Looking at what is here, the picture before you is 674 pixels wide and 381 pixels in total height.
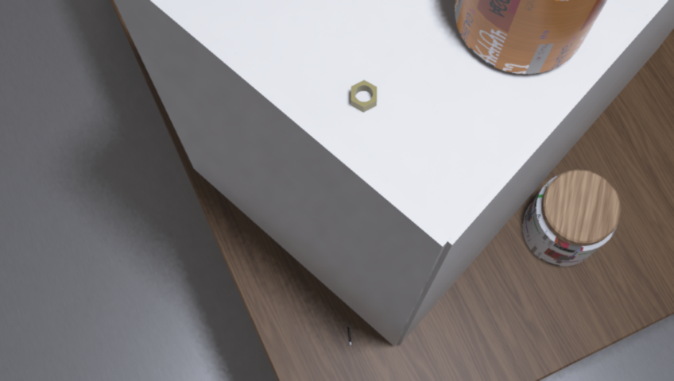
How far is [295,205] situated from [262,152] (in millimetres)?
83

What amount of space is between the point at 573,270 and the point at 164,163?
0.920 metres

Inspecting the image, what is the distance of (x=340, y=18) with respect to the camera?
0.546m

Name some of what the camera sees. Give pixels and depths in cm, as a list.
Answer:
- nut [366, 88]: 52.6 cm

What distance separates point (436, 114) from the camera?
20.68 inches

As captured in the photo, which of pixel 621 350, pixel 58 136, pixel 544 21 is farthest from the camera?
pixel 58 136

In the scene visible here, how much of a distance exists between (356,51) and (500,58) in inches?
3.54

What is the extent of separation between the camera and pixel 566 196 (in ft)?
2.838

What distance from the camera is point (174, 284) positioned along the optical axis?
155.7 cm

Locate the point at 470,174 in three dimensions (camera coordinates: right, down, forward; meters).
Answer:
(0.081, -0.010, 0.513)

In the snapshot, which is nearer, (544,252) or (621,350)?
(544,252)

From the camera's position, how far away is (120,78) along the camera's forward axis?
168.5cm

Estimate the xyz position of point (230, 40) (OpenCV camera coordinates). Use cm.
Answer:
(-6.7, -9.5, 54.1)

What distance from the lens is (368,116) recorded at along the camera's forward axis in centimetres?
52.5

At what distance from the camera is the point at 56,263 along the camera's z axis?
5.147 feet

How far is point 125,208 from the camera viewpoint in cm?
160.2

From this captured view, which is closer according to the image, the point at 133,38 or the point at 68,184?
the point at 133,38

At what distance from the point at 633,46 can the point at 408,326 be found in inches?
13.19
